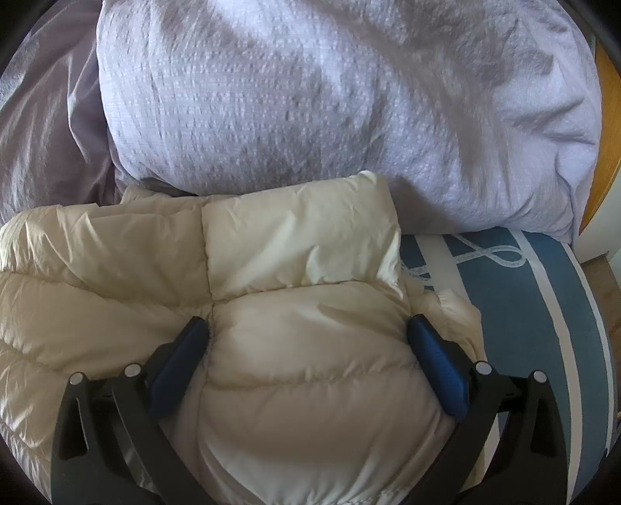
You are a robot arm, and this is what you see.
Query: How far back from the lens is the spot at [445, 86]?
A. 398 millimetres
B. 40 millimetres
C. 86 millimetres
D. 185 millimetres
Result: C
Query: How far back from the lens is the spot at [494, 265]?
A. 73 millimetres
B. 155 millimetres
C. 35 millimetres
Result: B
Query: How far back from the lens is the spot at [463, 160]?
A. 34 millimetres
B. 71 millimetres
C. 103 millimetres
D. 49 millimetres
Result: C
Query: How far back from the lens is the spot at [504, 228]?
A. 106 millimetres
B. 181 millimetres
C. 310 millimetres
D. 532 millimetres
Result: B
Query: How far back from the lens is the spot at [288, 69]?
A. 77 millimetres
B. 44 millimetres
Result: A
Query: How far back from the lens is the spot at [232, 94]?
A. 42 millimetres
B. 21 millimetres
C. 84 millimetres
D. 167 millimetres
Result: C
